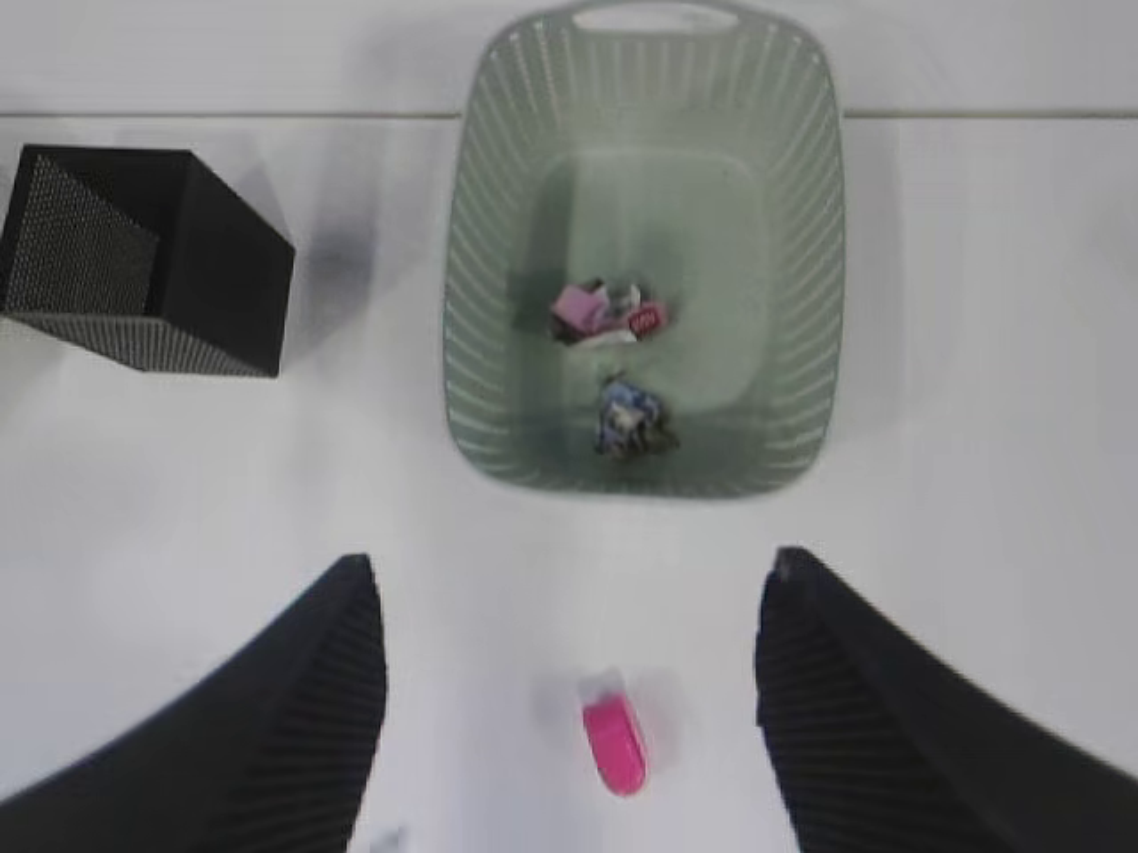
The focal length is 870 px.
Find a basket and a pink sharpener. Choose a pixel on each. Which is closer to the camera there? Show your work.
Basket: at (507, 267), depth ≈ 43.0 cm
Pink sharpener: at (616, 740), depth ≈ 35.8 cm
Compare the depths: 35.8 < 43.0
Closer to the camera: pink sharpener
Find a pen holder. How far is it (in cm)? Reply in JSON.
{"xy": [143, 258], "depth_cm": 43.4}
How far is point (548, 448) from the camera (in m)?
0.418
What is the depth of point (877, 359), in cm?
41.6
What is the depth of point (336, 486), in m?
0.424
